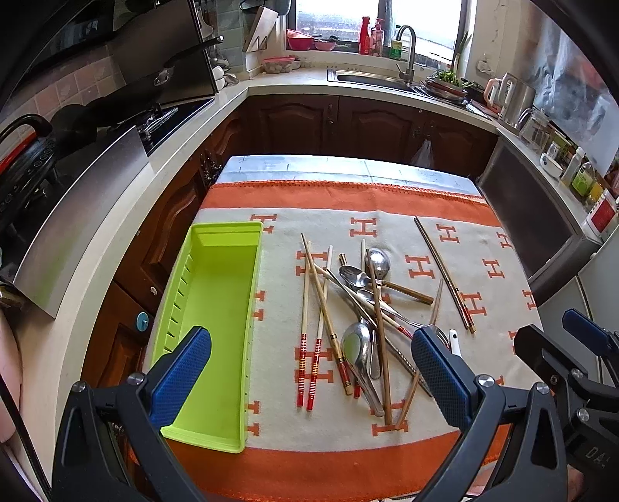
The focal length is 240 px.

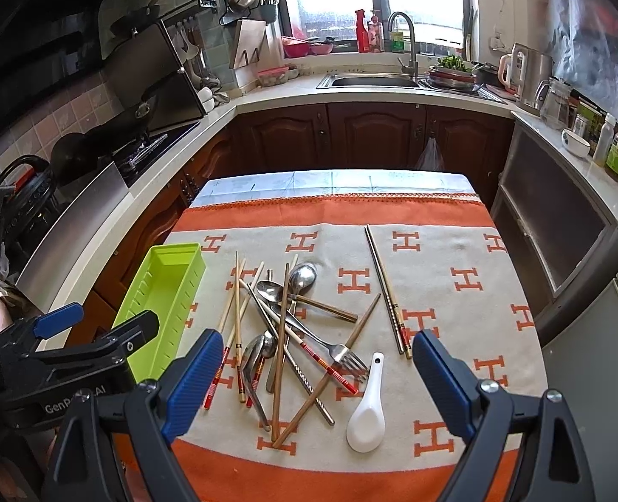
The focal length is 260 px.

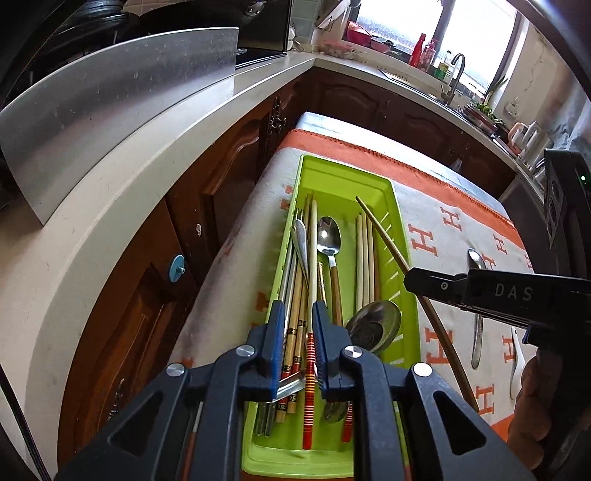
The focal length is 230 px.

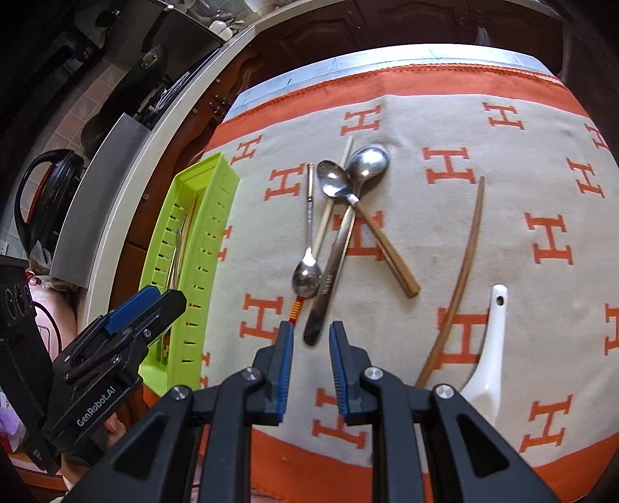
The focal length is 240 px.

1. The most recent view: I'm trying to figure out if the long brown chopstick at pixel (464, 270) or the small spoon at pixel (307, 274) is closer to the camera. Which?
Pretty sure it's the long brown chopstick.
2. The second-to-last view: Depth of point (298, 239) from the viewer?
The camera is 224 mm from point (298, 239).
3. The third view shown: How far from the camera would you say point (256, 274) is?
Depth: 204 mm.
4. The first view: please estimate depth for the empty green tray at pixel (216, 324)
The empty green tray at pixel (216, 324) sits about 291 mm away.
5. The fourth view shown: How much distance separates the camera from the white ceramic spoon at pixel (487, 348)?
About 117 mm from the camera.
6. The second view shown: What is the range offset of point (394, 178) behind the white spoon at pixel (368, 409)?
By about 316 mm.
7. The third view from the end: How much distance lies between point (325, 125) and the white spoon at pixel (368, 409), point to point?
I get 917 mm.
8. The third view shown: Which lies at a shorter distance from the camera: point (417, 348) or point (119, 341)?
That's point (417, 348).
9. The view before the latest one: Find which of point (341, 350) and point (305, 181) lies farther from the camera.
That would be point (305, 181).
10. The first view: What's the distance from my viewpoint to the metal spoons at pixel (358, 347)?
I'd estimate 256 mm.
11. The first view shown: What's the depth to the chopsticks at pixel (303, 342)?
Its depth is about 279 mm.
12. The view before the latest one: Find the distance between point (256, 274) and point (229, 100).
approx 193 mm
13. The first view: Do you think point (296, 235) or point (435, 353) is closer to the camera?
point (435, 353)
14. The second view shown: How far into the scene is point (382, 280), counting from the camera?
The depth is 359 mm.
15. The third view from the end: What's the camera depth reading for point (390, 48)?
That's 1032 mm.
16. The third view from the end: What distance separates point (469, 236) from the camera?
About 395 mm.
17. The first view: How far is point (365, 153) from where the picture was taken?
I'd estimate 919 mm.
